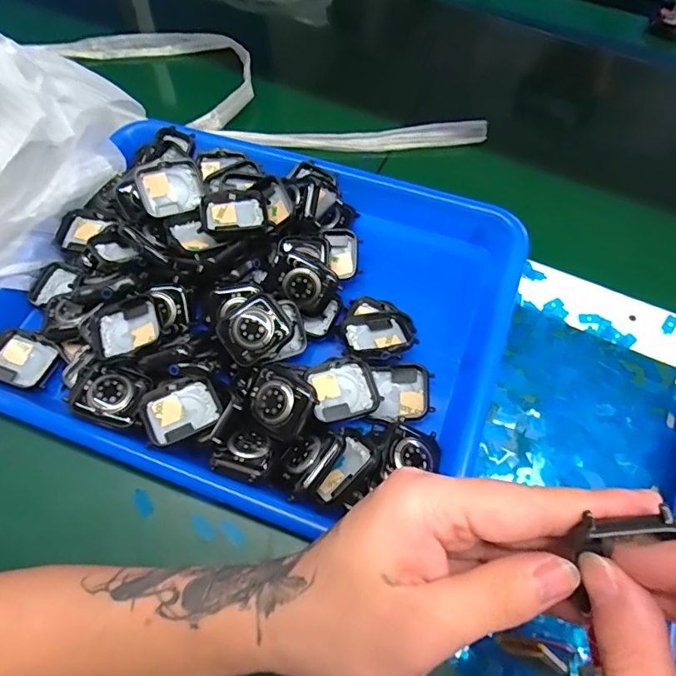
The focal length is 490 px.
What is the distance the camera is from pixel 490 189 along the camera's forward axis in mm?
712

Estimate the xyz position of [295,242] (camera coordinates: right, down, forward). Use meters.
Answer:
(-0.029, -0.065, 0.334)

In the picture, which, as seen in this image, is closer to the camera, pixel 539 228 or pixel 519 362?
pixel 519 362

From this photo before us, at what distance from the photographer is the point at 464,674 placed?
0.827ft

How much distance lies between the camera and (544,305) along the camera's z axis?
0.344 m

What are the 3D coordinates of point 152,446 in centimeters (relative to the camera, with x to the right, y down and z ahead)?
(-10.4, 6.1, 27.3)

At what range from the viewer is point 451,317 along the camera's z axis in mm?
345

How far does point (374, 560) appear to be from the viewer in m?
0.168

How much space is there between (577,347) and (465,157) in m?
0.447

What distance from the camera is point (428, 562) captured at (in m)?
0.170

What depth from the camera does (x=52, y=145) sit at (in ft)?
1.103

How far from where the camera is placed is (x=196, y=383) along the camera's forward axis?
299 mm

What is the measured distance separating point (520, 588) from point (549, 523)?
0.024 metres

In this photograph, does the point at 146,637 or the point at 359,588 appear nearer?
the point at 359,588

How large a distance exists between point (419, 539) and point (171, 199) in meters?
0.276

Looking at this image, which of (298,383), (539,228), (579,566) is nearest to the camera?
(579,566)

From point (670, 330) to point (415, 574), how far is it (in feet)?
0.891

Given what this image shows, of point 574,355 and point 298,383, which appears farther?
point 574,355

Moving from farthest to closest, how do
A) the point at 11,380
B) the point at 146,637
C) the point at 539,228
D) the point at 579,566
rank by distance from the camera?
the point at 539,228 → the point at 11,380 → the point at 146,637 → the point at 579,566

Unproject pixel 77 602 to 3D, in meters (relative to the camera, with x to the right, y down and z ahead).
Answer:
(-0.113, 0.114, 0.211)

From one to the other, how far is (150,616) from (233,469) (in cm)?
8.5

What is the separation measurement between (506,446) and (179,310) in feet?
0.750

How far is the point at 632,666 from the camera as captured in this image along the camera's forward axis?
0.472 ft
